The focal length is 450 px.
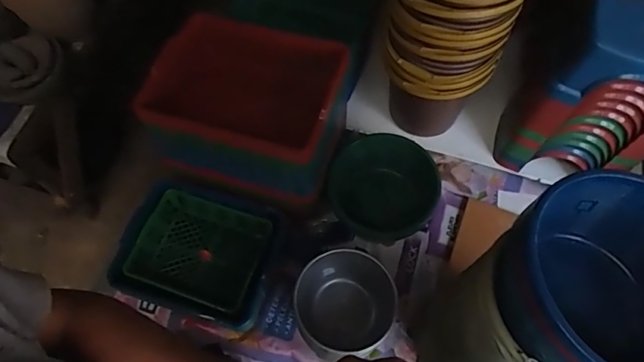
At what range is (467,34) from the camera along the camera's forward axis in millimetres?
887

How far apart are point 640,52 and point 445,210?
53.2 cm

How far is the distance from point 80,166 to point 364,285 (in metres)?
1.104

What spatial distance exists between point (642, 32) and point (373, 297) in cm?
71.5

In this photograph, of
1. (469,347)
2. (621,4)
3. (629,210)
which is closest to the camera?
(629,210)

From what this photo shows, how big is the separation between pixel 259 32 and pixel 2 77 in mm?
729

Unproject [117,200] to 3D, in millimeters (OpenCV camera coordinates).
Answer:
(-705, 67, 1563)

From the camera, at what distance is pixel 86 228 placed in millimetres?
1550

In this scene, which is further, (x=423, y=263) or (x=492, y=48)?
(x=423, y=263)

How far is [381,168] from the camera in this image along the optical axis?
3.467 ft

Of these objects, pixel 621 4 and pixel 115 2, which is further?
pixel 115 2

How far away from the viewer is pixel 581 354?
507 millimetres

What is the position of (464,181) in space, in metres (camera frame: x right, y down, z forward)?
(0.380, 0.001, 1.204)

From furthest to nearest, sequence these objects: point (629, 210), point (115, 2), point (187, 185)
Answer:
1. point (115, 2)
2. point (187, 185)
3. point (629, 210)

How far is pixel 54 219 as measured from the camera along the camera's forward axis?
58.93 inches

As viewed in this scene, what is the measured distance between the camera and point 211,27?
3.159 feet

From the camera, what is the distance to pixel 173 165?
1.024 meters

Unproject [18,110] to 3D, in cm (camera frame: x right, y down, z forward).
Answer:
(-81.1, -18.7, 121.0)

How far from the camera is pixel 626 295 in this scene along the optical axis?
0.681 metres

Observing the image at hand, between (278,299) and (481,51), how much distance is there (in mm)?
713

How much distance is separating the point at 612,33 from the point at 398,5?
0.401 m

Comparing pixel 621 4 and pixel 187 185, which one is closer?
pixel 621 4

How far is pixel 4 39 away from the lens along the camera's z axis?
1.231 metres
